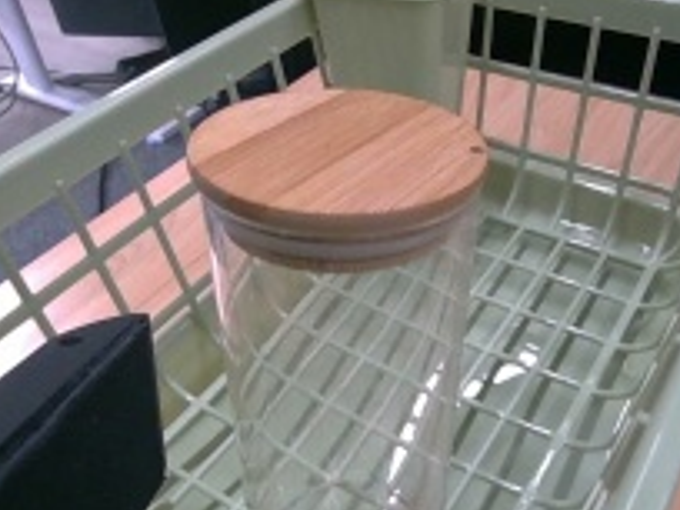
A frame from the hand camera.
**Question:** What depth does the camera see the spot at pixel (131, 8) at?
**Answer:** approximately 198.5 cm

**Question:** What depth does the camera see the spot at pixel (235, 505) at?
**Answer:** approximately 28.0 cm

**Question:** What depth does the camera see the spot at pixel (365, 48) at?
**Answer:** approximately 33.9 cm

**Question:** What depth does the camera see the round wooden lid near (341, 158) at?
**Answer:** approximately 15.8 cm

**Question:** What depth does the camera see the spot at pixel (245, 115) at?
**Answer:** approximately 17.8 cm

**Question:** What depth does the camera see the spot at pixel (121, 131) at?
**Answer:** approximately 28.5 cm

